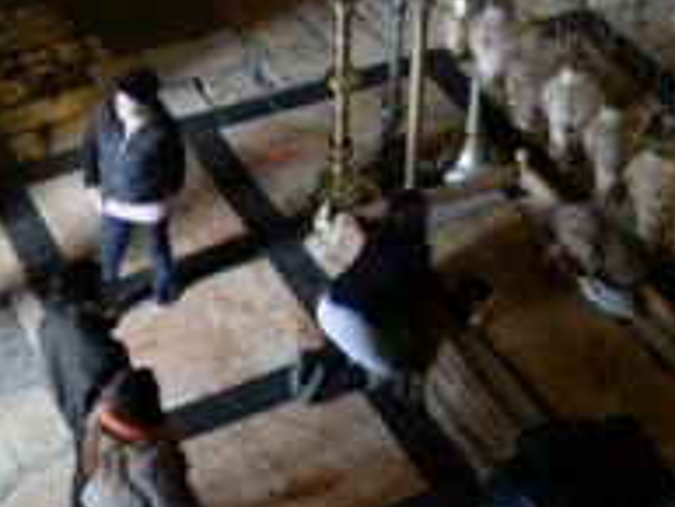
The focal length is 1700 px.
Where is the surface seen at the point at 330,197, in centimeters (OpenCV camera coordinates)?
(-3, -24, 725)

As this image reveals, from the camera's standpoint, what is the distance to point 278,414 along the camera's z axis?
652 cm

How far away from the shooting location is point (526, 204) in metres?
7.28

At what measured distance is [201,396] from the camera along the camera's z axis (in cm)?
659

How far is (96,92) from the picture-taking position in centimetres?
830

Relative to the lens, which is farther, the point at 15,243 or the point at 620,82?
the point at 15,243

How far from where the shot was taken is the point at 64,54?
28.1ft

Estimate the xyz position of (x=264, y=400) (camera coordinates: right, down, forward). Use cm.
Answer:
(-29, 57, 658)

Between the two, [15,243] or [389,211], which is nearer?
[389,211]

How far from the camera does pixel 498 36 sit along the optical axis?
6.33 meters

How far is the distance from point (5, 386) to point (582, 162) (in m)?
2.70

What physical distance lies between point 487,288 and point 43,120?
8.53 feet

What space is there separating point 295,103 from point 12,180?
143 centimetres

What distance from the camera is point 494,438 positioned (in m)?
6.17

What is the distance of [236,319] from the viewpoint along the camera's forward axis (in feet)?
22.8

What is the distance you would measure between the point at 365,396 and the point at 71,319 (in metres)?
1.48

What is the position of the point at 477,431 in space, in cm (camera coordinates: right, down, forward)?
(51, 65, 626)

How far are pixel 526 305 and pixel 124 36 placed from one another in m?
2.88

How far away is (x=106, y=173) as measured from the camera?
6.55 m

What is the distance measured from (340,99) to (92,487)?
2417 mm
